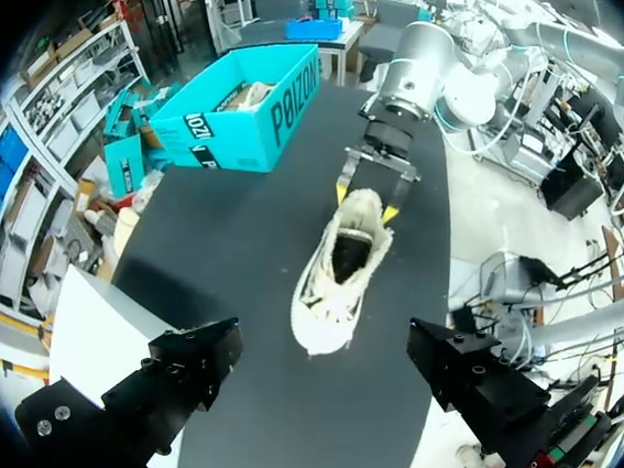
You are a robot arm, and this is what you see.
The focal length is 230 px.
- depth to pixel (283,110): 43.6 centimeters
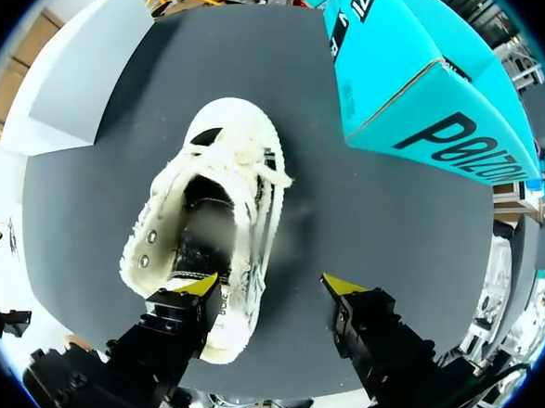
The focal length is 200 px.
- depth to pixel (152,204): 11.0 centimeters
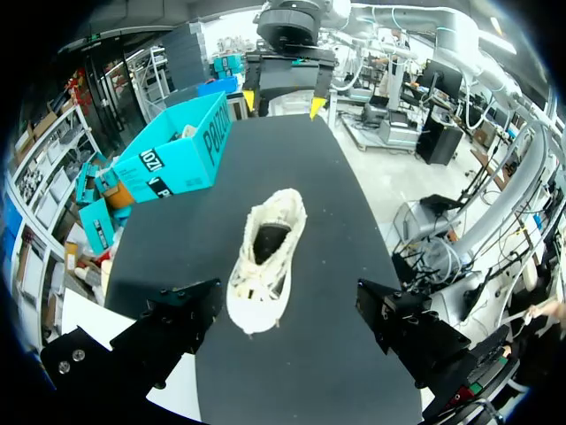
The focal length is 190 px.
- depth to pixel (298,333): 25.8 centimeters
